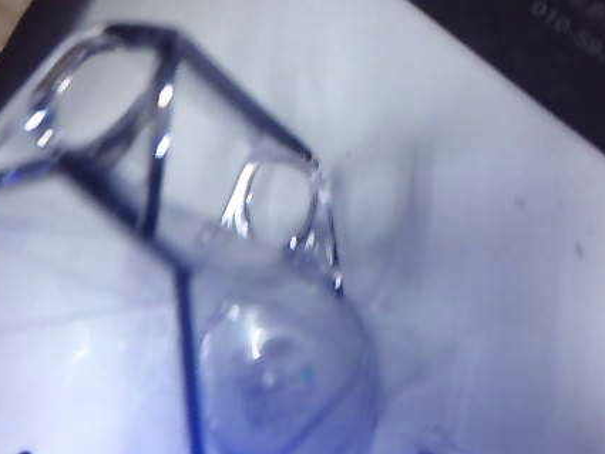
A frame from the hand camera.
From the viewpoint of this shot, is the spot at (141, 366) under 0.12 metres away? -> Nope.
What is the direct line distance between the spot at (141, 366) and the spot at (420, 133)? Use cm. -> 11.2 centimetres.
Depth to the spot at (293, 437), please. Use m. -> 0.179 metres.
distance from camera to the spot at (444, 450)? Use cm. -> 16.7 centimetres.
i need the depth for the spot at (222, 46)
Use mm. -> 212 millimetres.
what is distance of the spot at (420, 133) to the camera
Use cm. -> 18.2 centimetres.
